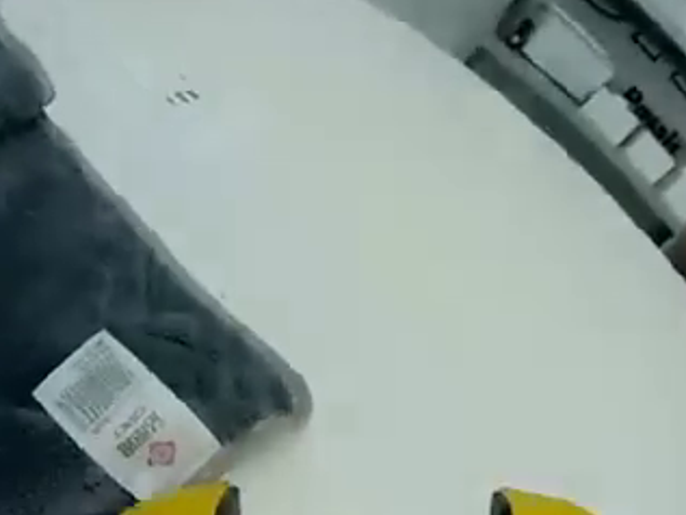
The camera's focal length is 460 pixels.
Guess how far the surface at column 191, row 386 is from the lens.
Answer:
4.8 in
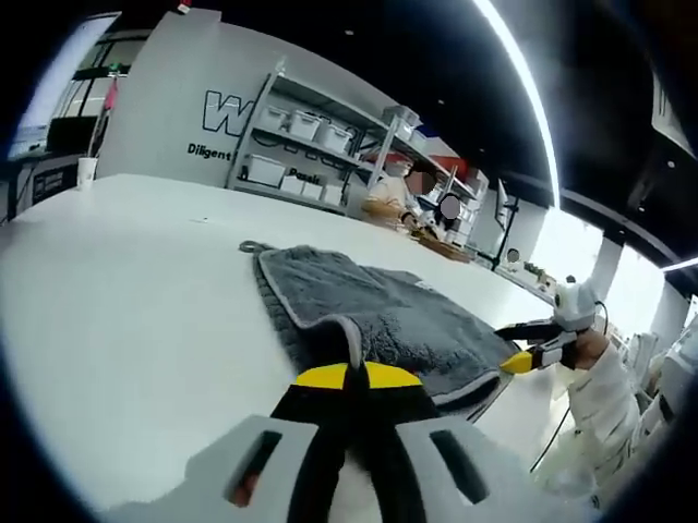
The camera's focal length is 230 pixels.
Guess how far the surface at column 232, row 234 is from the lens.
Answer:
15.3 in
